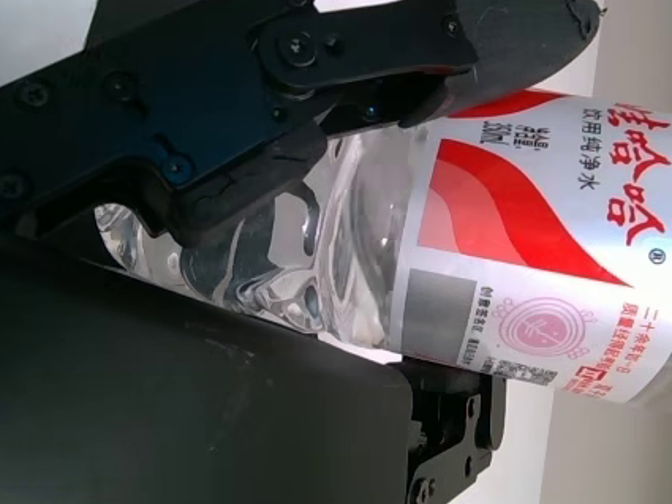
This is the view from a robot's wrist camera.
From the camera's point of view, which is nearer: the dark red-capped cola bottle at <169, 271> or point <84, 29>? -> Not found
Which is closer: the bottle at <563, 264>, point <658, 94>? -> The bottle at <563, 264>
For point <519, 283> and point <57, 150>, how much farther from the camera is the first (centimetres)? -> 3 centimeters
